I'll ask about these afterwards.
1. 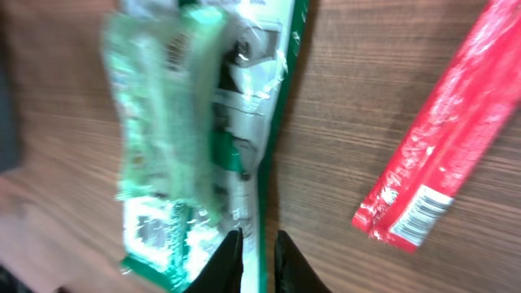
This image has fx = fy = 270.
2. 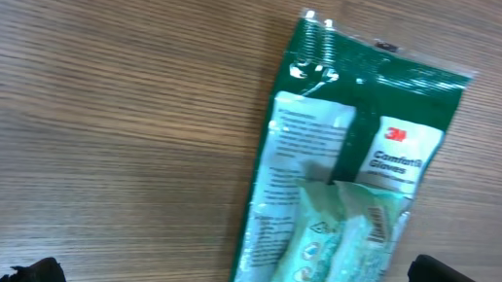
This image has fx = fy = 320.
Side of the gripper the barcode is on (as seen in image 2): right
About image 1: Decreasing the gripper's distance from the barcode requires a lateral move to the right.
